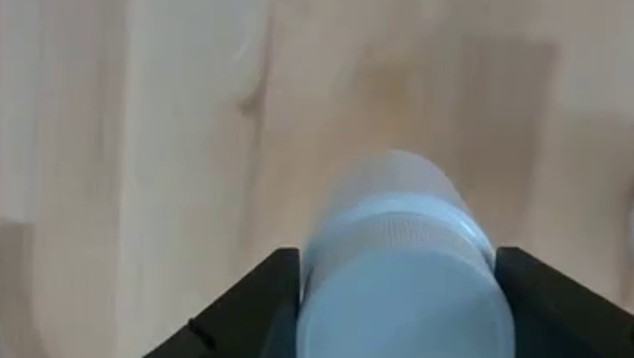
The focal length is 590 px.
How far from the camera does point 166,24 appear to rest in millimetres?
193

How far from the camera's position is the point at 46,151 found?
20.6cm

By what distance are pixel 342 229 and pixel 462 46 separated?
0.10 m

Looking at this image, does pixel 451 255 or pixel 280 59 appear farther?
pixel 280 59

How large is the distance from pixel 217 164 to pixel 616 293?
13.9 centimetres

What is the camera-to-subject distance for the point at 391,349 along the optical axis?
8.9 cm

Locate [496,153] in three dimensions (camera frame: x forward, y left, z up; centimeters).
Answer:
(18.5, -5.8, 0.8)

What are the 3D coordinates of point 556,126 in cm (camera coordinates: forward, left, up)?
(18.1, -7.6, 1.7)

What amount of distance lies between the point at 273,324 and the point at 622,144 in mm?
147

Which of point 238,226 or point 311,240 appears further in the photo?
point 238,226

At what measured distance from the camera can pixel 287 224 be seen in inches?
7.83

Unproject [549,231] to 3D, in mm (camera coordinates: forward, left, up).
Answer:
(187, -76, -17)

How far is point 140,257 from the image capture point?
208 mm

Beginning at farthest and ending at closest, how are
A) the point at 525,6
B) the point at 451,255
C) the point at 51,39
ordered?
1. the point at 51,39
2. the point at 525,6
3. the point at 451,255

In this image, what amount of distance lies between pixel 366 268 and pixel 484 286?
0.70 inches

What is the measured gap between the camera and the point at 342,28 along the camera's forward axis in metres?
0.18

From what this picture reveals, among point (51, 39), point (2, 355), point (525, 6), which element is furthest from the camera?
point (2, 355)

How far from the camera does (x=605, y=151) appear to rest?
18.0cm

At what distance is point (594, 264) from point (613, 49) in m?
0.07

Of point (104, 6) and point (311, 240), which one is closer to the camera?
point (311, 240)

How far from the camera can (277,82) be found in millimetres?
191

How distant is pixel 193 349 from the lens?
0.07m

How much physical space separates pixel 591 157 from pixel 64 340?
0.19 m
